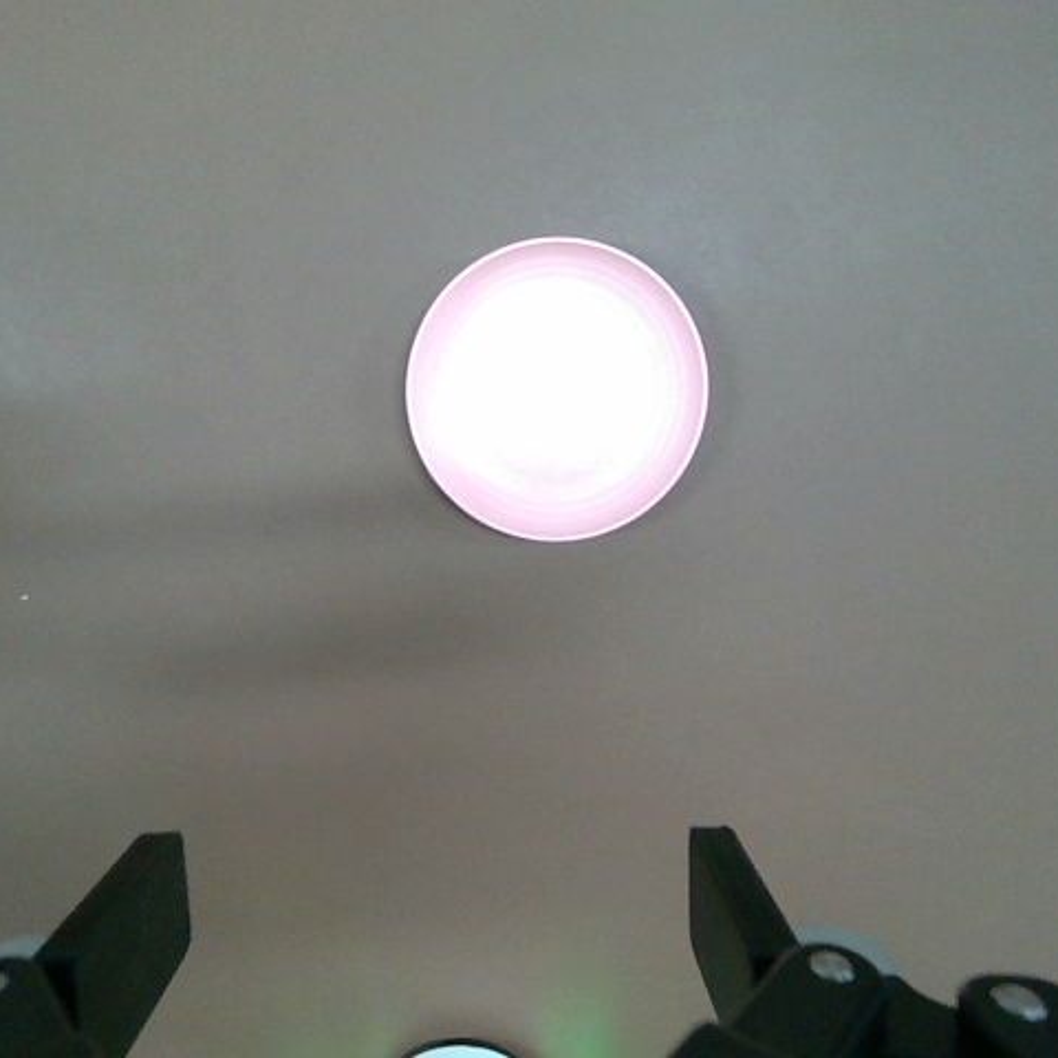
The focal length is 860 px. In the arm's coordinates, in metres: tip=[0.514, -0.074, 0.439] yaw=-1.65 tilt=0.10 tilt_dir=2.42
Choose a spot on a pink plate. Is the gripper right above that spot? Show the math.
Pink plate: at (556, 375)
Spot straight below the gripper: (508, 500)
Error right in the picture ≈ 0.034 m
Error up in the picture ≈ 0.083 m
Picture right, in the arm's axes = (cos(yaw), sin(yaw)) = (cos(-1.65), sin(-1.65)) = (-0.079, -0.997)
Picture up, in the arm's axes = (-sin(yaw), cos(yaw)) = (0.997, -0.079)
Move = error right · picture right + error up · picture up = 0.034 · (-0.079, -0.997) + 0.083 · (0.997, -0.079) = (0.080, -0.040) m
Target = tip + move = (0.514, -0.074) + (0.080, -0.040) = (0.594, -0.114) m
Distance to move = √(0.080² + (-0.040)²) = 0.089 m
Lined up (within 0.02 m)? 0.089 ≥ 0.02, so no
